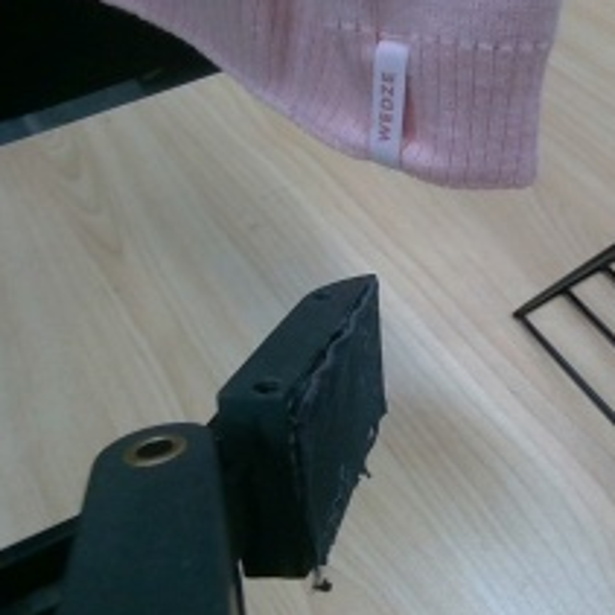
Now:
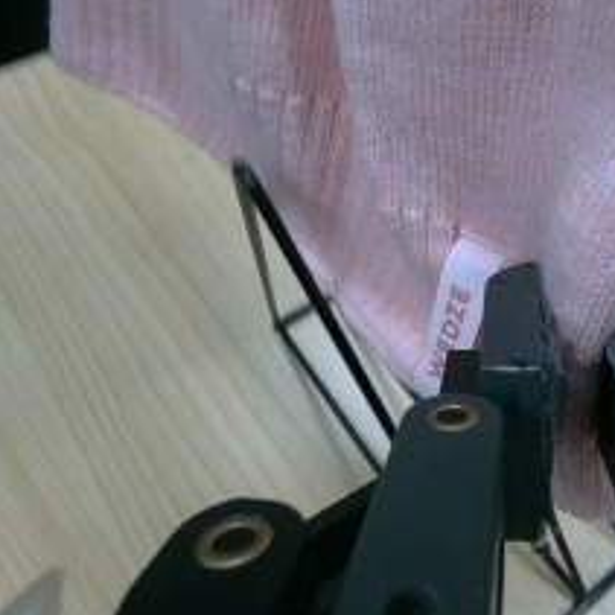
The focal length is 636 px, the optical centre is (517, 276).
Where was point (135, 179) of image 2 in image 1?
[354, 180]
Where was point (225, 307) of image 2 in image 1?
[465, 298]
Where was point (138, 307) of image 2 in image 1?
[385, 294]
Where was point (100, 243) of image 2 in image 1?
[336, 235]
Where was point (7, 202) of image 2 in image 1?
[241, 195]
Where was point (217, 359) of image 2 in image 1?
[468, 343]
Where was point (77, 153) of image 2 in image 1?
[294, 154]
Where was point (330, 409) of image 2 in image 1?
[581, 391]
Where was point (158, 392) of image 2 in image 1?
[421, 369]
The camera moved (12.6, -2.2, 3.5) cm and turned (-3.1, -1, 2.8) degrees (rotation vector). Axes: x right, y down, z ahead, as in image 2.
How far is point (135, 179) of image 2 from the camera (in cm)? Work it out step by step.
In image 1: (354, 180)
Lens distortion: small
Corrected for the turn = (354, 180) rotated by (3.1, 1, -2.8) degrees = (359, 153)
Parallax in x = 359 − 135 = 224 px
Pixels from centre = 359 − 517 = -158 px
Depth = (focal length × move right − pixels from centre × move ahead) / parallax = (636 × 12.6 − (-158) × 3.5) / 224 = (8013.6 − (-553)) / 224 = 8566.6 / 224 = 38.2 cm
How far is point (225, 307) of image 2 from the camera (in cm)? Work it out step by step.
In image 1: (465, 298)
Lens distortion: small
Corrected for the turn = (465, 298) rotated by (3.1, 1, -2.8) degrees = (476, 266)
Parallax in x = 476 − 225 = 251 px
Pixels from centre = 476 − 517 = -41 px
Depth = (focal length × move right − pixels from centre × move ahead) / parallax = (636 × 12.6 − (-41) × 3.5) / 251 = (8013.6 − (-143.5)) / 251 = 8157.1 / 251 = 32.5 cm
